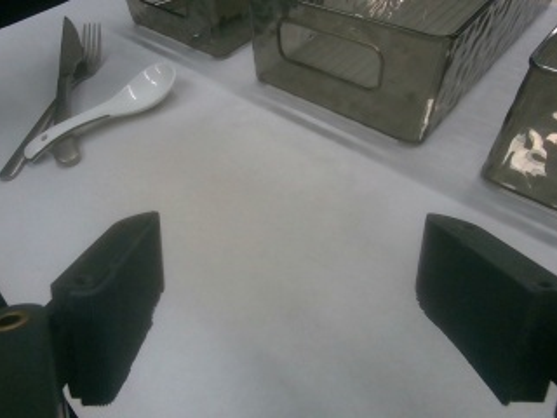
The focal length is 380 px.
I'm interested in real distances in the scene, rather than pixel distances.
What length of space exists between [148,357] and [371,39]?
8.39 inches

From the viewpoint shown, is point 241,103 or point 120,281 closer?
point 120,281

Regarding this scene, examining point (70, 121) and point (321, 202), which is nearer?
point (321, 202)

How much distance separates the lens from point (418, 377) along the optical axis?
0.17m

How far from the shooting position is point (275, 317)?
191 mm

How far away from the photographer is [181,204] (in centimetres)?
24.2

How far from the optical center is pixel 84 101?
324mm

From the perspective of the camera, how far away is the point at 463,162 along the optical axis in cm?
25.0

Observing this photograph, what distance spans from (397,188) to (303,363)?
0.401 ft

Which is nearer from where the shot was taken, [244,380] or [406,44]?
[244,380]

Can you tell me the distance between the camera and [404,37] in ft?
0.69

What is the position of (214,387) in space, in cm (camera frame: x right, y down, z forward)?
(-2.9, 8.2, 17.1)

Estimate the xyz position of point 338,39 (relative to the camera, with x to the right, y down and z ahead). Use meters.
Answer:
(0.037, -0.106, 0.239)

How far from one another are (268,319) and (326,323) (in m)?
0.03

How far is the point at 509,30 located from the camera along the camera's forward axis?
0.29 m

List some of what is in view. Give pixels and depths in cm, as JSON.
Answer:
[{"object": "knife", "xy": [63, 72], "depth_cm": 34.0}]

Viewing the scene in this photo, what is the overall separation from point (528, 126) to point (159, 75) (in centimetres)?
26.8

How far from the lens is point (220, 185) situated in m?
0.25
